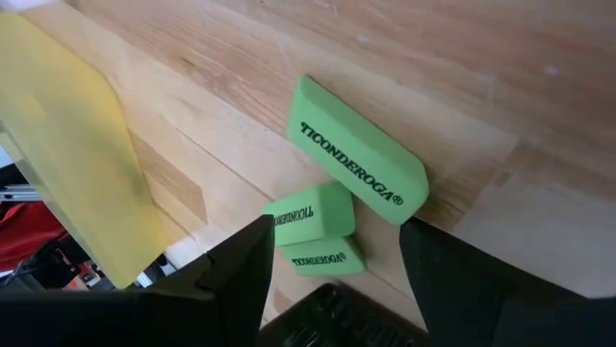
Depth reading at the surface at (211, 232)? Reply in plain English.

I'd estimate 10.2 inches.

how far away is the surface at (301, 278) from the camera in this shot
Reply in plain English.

7.7 inches.

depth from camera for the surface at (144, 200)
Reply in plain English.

About 12.3 inches.

